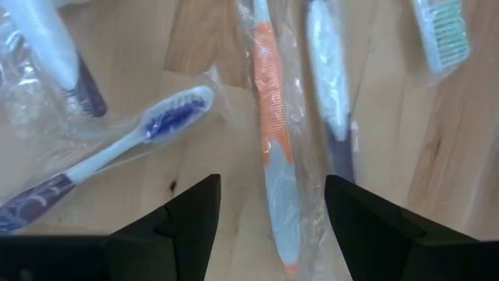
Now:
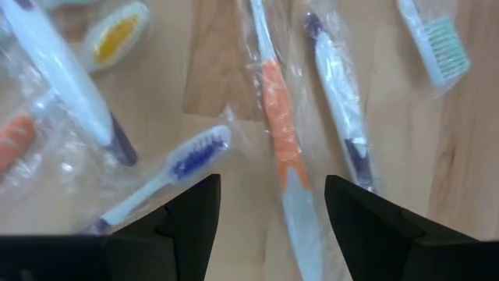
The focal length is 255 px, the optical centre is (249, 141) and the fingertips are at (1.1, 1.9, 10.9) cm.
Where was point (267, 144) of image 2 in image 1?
[251, 113]
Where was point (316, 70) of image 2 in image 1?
[306, 43]
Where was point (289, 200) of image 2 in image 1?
[272, 175]
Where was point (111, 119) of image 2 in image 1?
[78, 59]
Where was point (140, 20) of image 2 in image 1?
out of view
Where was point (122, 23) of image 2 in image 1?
out of view
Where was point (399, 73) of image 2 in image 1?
[396, 56]
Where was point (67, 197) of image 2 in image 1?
[19, 142]
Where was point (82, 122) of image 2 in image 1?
[42, 57]
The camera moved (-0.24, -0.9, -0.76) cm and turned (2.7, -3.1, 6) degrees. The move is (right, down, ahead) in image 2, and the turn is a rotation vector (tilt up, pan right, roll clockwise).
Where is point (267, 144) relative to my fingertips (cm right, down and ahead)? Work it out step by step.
In image 1: (251, 113)
Lens distortion: small
Without the rotation = (251, 113) rotated by (-2.7, 3.1, -6) degrees = (262, 124)
Parallax in y = 124 - 144 = -20 px
Pixels from centre = 124 - 141 = -17 px
Depth = (focal length × move down - pixels from centre × move ahead) / parallax = (255 × (-0.9) - (-17) × (-0.76)) / (-20) = (-229.5 - 12.92) / (-20) = -242.42 / (-20) = 12.1 cm
Right of the camera = (x - centre x) × depth / focal length = (267 - 249) × 12.1 / 255 = 0.9 cm
Down from the camera = (y - centre y) × depth / focal length = (144 - 141) × 12.1 / 255 = 0.1 cm
From the fingertips = (right, down, depth) - fingertips = (0.9, 0.1, 12.1) - (1.1, 1.9, 10.9) = (-0.2, -1.8, 1.2) cm
If I closed now, would that point be between the fingertips? no
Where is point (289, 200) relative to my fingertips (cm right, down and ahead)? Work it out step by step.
In image 1: (272, 175)
Lens distortion: small
Without the rotation = (272, 175) rotated by (-2.7, 3.1, -6) degrees = (290, 184)
Parallax in y = 184 - 200 = -16 px
Pixels from centre = 184 - 141 = 43 px
Depth = (focal length × move down - pixels from centre × move ahead) / parallax = (255 × (-0.9) - 43 × (-0.76)) / (-16) = (-229.5 - (-32.68)) / (-16) = -196.82 / (-16) = 12.3 cm
Right of the camera = (x - centre x) × depth / focal length = (289 - 249) × 12.3 / 255 = 1.9 cm
Down from the camera = (y - centre y) × depth / focal length = (200 - 141) × 12.3 / 255 = 2.8 cm
From the fingertips = (right, down, depth) - fingertips = (1.9, 2.8, 12.3) - (1.1, 1.9, 10.9) = (0.8, 0.9, 1.4) cm
If I closed now, would that point be between the fingertips? maybe
